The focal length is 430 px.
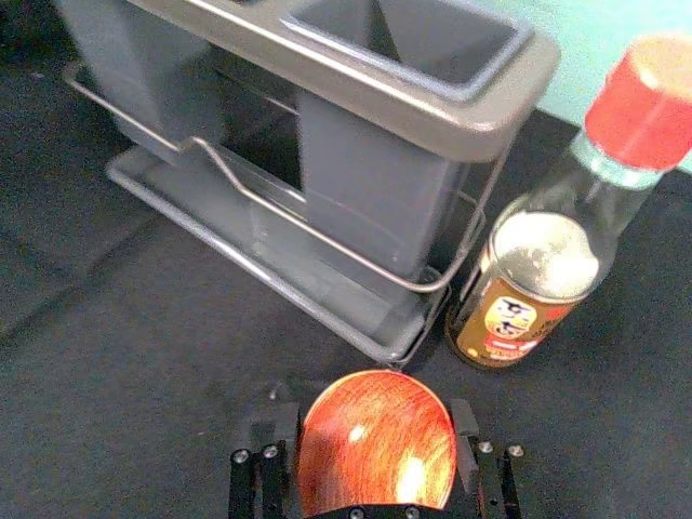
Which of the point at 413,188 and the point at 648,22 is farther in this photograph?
the point at 648,22

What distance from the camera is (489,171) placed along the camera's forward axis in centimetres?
33.8

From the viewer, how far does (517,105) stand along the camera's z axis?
0.361ft

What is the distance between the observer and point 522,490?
12.5cm

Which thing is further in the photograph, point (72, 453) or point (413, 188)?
point (72, 453)

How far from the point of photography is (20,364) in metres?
0.228

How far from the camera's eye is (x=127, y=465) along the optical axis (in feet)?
0.670

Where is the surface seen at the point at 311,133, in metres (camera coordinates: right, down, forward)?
(-0.013, -0.048, 0.160)

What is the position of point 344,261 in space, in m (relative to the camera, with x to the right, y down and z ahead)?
(0.000, 0.000, 0.213)

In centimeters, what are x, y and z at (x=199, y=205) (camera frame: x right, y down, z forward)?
(-9.5, -3.6, 27.8)

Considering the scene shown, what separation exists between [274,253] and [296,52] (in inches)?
5.97

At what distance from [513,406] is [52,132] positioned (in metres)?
0.381

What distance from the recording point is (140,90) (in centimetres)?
21.7

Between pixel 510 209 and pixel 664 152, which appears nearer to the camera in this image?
pixel 664 152

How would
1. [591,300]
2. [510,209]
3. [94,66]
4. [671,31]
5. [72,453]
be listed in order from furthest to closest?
[671,31] > [591,300] > [94,66] > [72,453] > [510,209]

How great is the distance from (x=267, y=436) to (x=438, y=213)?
5.48 inches

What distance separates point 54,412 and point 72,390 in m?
0.012

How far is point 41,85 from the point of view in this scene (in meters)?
0.362

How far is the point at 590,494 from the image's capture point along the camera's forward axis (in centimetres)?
20.8

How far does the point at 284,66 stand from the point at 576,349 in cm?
22.4

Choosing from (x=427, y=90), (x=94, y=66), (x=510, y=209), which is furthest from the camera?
(x=94, y=66)

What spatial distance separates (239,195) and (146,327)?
103mm

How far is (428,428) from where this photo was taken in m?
0.181
